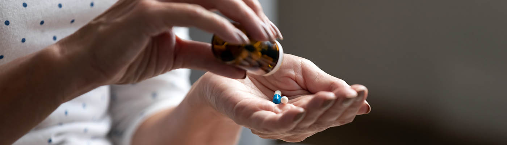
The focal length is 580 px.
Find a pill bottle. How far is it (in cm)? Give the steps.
Pixel: (250, 54)
Endpoints: (211, 48), (281, 61)
Size in the image = √((281 - 211)² + (61 - 48)²) = 71 px
True size ≈ 6.6 cm
Depth = focal length × true size / size in the image = 580 × 6.6 / 71 = 53.9 cm
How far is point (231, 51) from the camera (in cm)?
52.7
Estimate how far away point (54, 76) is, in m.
0.51
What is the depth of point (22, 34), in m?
0.69
